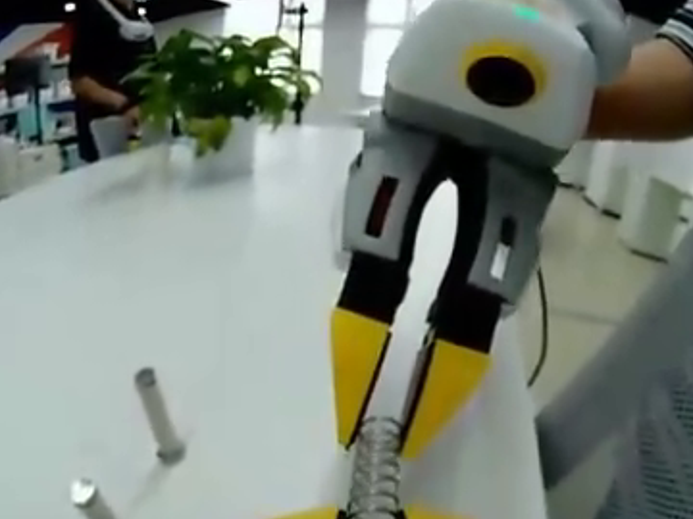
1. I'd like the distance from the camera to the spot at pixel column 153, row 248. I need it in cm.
46.9 cm
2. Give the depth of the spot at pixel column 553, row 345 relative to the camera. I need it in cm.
168.6 cm
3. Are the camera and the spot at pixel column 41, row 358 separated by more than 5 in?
Yes
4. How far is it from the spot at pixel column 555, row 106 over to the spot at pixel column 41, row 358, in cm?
37.5 cm
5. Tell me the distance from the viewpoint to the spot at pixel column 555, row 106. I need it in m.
0.122 m
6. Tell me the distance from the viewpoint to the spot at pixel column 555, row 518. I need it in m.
0.193 m
